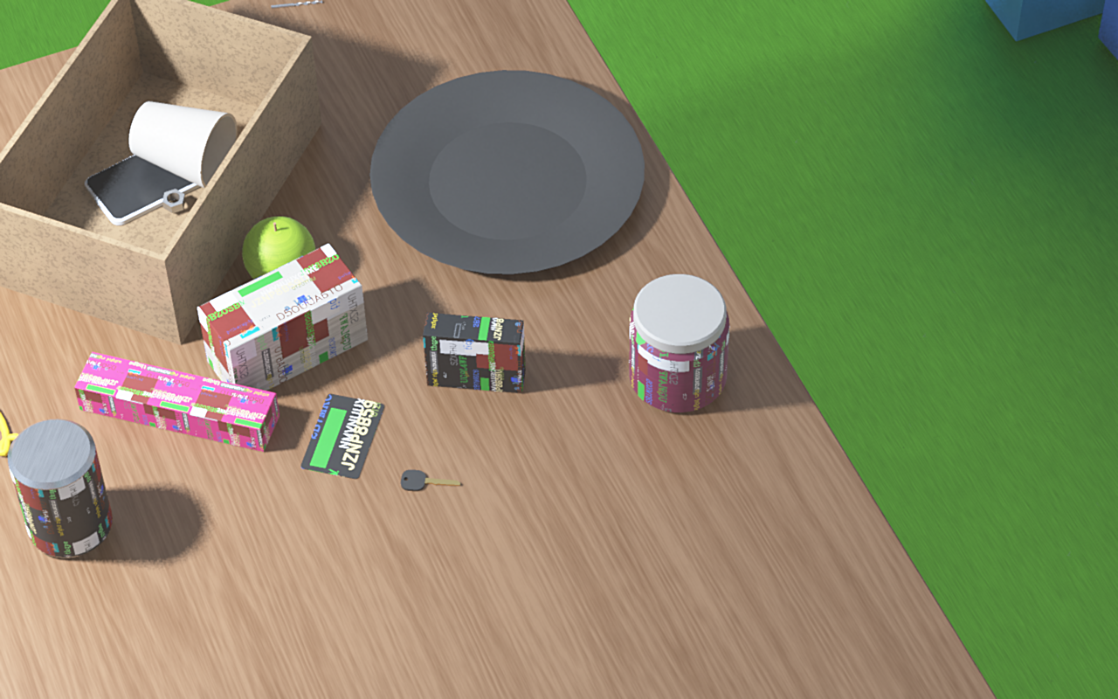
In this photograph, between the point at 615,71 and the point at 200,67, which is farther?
the point at 615,71

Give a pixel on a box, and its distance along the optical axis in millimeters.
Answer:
(474,352), 2460 millimeters

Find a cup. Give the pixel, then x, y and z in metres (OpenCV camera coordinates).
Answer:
(182, 139), at (-0.354, -0.198, 2.601)

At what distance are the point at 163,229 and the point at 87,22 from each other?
1.240 metres

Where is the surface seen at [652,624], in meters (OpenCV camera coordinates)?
(0.079, 0.233, 2.344)

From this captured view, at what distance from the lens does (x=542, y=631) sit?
2341mm

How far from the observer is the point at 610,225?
102.35 inches

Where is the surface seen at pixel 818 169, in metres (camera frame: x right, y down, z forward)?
(0.339, -0.234, 3.598)

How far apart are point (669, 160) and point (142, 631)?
144.5 cm

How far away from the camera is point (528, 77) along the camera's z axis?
2.720 meters

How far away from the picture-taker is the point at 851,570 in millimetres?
2375

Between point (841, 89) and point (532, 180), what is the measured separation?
1.123 m

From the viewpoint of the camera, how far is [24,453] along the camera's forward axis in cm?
232.9

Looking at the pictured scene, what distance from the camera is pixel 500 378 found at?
2485 mm

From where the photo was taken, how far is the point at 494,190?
8.689ft

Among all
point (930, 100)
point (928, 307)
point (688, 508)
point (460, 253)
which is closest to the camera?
point (688, 508)

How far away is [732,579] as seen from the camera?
237.1cm

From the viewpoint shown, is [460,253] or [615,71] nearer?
[460,253]

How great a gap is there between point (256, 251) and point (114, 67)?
0.283 metres
